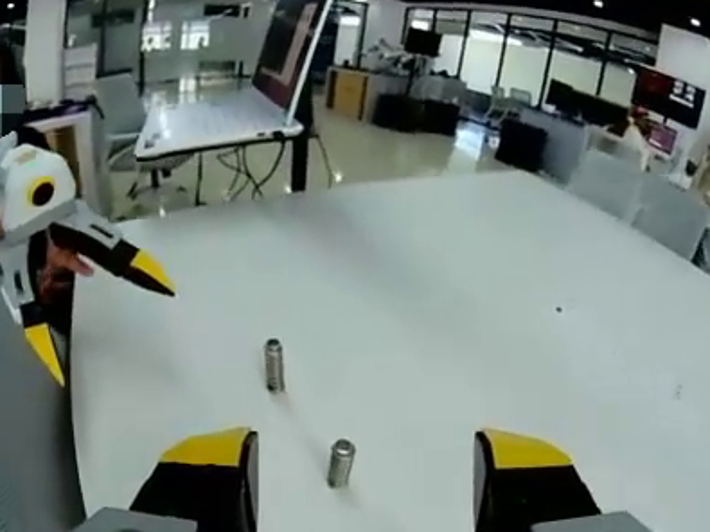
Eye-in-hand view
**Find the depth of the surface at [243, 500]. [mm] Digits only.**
75

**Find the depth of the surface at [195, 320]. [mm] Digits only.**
397

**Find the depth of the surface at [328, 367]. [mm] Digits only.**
365

